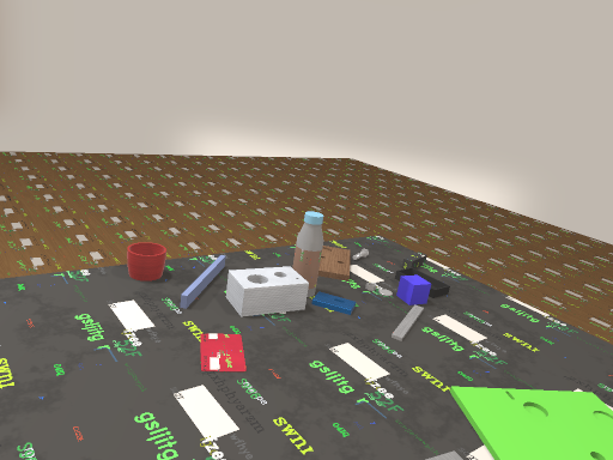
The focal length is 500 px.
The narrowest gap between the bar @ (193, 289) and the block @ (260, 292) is 0.040 meters.
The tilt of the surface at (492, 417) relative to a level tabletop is 0°.
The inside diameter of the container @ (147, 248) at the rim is 0.054 meters.
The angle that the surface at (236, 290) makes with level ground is 89°.
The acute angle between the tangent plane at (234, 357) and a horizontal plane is 0°.
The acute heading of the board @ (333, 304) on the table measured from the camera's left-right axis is 18°.
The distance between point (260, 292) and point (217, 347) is 0.119 meters.
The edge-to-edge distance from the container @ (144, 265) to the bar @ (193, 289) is 0.065 meters.
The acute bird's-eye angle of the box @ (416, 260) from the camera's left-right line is 52°.
